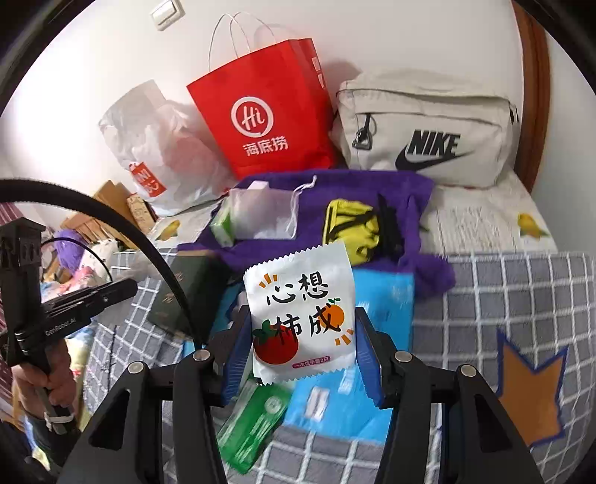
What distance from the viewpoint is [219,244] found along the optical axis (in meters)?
0.369

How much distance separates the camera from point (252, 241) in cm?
36.2

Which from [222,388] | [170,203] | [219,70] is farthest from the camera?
[170,203]

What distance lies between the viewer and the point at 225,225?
34.2cm

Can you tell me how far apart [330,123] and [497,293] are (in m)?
0.396

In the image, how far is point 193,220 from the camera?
0.480 m

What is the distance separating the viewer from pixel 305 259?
11.2 cm

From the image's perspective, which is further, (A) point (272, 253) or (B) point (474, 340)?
(A) point (272, 253)

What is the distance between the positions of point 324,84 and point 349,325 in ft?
1.436

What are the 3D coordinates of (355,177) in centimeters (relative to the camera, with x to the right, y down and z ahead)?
(8.9, -12.7, 36.4)

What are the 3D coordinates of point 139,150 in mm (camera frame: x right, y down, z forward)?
(-339, -212, 351)

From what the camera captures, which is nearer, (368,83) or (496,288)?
(496,288)

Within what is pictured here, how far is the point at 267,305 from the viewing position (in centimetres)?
11.0

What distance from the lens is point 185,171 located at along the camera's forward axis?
0.421 meters

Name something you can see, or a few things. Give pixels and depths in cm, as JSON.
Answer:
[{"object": "blue tissue pack", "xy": [376, 294], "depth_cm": 19.4}, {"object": "white snack packet", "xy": [300, 313], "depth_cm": 10.6}, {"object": "green flat packet", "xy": [253, 428], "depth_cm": 18.4}]

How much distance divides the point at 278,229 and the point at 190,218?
0.269m

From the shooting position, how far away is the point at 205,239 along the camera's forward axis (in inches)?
14.28

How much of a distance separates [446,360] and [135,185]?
2.270 ft
